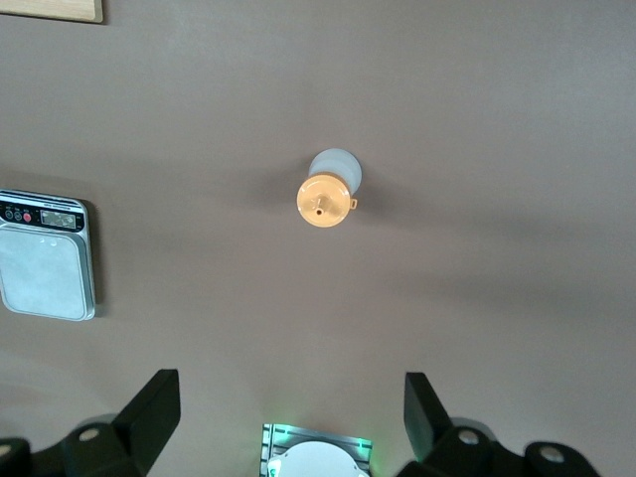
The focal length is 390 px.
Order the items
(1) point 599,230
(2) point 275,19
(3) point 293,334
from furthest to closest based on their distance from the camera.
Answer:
(3) point 293,334 → (1) point 599,230 → (2) point 275,19

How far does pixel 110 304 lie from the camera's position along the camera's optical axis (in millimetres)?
635

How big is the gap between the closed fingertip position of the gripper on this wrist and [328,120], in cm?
40.1

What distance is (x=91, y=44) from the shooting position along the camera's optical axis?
19.74 inches

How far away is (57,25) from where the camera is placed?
0.498m

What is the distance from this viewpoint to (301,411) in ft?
2.191

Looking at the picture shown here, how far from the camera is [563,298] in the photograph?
1.796 feet

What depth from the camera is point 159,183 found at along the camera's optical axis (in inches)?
21.86

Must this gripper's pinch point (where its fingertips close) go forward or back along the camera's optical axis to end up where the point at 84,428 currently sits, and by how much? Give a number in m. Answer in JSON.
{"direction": "back", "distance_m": 0.054}

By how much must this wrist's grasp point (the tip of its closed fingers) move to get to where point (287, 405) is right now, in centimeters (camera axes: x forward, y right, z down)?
(50.3, -4.6, 22.9)

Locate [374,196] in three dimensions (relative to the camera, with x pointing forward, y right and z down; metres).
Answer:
(0.528, 0.073, -0.060)

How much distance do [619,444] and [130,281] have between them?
83.2cm

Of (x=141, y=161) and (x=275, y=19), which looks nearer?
(x=275, y=19)

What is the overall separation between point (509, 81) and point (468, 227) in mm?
188

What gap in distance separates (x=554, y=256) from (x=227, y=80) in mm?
502

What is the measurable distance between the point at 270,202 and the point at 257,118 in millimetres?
114

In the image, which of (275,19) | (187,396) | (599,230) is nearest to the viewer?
(275,19)

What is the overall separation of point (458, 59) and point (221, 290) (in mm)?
462

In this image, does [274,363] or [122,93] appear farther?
[274,363]

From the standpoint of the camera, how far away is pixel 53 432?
750 mm

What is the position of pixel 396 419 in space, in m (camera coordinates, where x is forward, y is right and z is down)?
(0.652, 0.129, 0.306)

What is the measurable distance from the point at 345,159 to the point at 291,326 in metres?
0.282

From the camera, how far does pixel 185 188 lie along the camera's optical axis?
55.3 centimetres

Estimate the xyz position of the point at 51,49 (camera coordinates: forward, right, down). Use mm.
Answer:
(509, -360, -255)

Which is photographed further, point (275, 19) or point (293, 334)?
point (293, 334)

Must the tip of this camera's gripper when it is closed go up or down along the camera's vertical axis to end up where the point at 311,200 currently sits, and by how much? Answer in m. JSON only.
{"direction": "up", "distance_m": 0.099}

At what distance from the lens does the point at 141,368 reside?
673 millimetres
